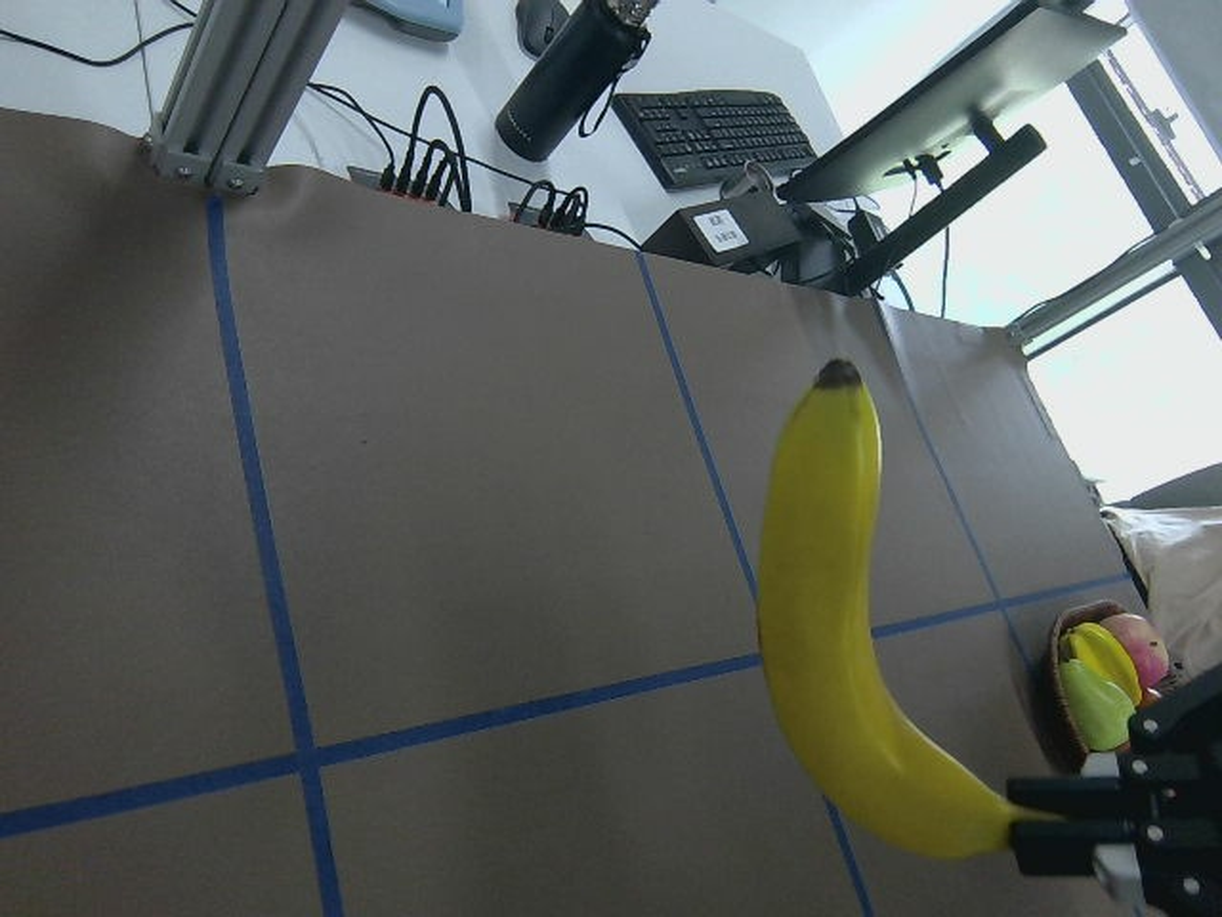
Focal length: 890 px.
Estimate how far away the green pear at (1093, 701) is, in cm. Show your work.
Actual span ≈ 5.4 cm
Endpoints: (1072, 713), (1119, 688)
Apparent span = √((1119 - 1072)² + (713 - 688)²) = 53 px
Distance from the camera = focal length × actual span / apparent span = 890 × 5.4 / 53 = 90.7 cm
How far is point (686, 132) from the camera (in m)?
1.219
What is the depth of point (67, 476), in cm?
45.3
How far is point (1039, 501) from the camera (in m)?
1.180
